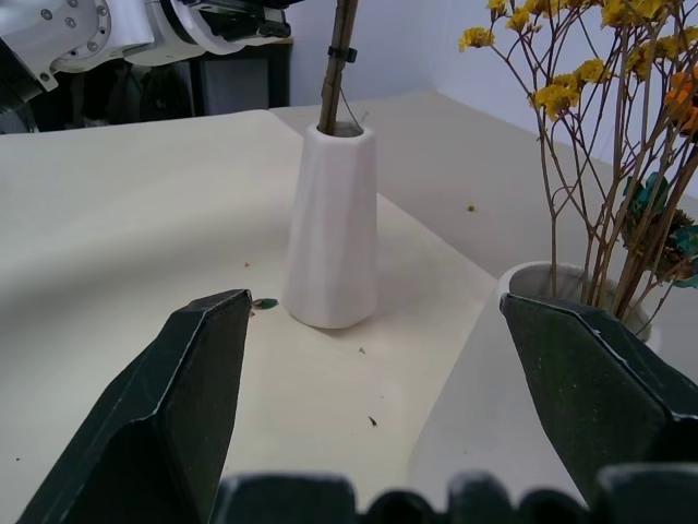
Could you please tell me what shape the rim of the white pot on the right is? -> The rim of the pot is round.
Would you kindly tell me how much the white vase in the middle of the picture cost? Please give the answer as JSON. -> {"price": null, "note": "The price cannot be told from the photo."}
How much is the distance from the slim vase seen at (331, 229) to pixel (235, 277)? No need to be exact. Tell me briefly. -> About 6 inches, straight-line.
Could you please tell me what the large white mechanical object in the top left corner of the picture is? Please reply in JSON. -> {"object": "part of a robot arm"}
